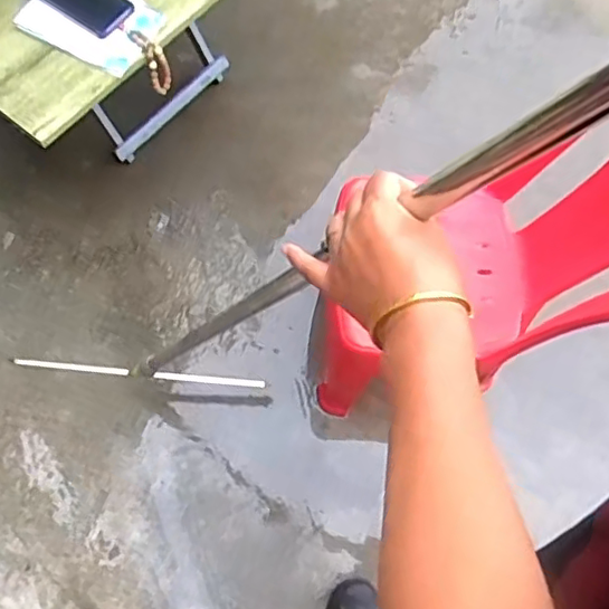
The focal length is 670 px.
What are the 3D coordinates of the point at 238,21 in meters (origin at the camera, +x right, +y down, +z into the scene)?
(-0.166, -0.710, 1.682)

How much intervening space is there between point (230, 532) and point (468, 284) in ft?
2.04

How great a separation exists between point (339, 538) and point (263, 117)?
0.98 m

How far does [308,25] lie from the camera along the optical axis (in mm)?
1761

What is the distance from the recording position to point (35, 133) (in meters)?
0.93

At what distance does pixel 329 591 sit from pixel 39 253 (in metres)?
0.91

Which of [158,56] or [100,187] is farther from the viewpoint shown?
[100,187]

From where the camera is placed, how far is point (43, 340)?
1.34 meters

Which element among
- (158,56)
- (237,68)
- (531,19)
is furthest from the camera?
(531,19)

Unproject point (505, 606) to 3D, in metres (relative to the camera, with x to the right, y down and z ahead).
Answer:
(0.089, 0.133, 0.304)

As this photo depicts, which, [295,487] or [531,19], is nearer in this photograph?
[295,487]

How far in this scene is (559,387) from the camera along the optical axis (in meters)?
1.35

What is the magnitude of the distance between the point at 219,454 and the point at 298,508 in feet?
0.60

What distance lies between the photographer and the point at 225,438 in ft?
4.35

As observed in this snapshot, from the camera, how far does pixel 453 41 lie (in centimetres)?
179.8

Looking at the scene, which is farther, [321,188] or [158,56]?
[321,188]

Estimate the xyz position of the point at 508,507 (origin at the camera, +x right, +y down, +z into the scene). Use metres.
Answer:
(0.103, 0.102, 0.345)

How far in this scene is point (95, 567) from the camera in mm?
1194

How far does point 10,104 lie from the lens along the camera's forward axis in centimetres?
95.4

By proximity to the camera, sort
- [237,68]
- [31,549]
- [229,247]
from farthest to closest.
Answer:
[237,68] > [229,247] > [31,549]

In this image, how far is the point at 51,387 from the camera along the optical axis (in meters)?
1.31

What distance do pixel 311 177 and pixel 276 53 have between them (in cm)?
34.4

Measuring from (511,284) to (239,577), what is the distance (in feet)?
2.32
